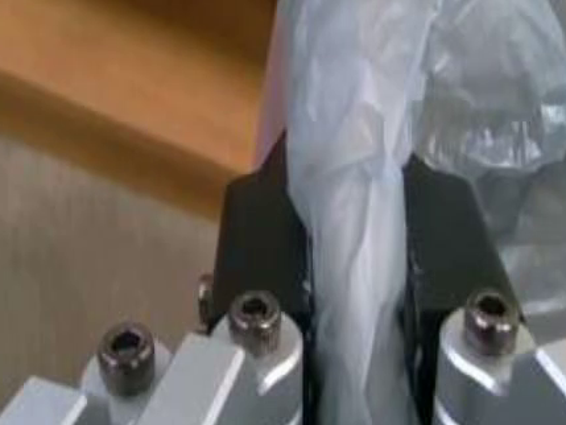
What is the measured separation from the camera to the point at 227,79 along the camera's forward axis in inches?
19.05

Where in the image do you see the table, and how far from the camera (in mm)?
(106,34), 457 mm

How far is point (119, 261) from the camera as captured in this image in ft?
1.509

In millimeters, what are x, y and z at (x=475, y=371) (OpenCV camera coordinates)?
(26, 16, 87)

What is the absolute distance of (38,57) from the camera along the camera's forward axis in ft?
1.397

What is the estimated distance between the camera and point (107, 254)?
0.458 meters

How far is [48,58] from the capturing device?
42.8cm

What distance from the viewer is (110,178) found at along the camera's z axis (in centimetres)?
47.9

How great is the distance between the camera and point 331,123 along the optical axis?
11.3 centimetres

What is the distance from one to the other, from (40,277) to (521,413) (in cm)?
39.9

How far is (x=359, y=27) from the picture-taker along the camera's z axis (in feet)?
0.383

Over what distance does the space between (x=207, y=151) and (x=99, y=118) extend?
0.075m

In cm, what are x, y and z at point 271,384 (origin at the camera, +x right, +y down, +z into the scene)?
(-0.2, 1.8, 9.3)

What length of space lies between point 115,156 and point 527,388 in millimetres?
411
